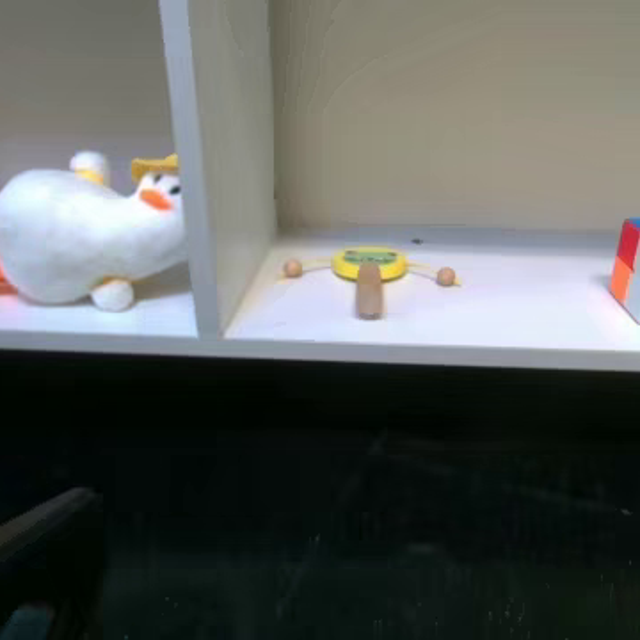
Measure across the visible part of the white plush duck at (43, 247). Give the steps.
Physical size: about 7.4 cm
Edge pixels: (42, 303), (45, 171)
Apparent size = sqrt((45 - 42)^2 + (303 - 171)^2) = 132 px
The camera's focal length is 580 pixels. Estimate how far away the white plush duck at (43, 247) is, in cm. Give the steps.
Distance from the camera = focal length * physical size / apparent size = 580 * 7.4 / 132 = 32.5 cm
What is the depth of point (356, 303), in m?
0.343
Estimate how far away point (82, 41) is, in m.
0.397
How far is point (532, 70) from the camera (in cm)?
42.4
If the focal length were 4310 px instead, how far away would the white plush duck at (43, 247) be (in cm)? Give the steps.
Distance from the camera = focal length * physical size / apparent size = 4310 * 7.4 / 132 = 241.6 cm
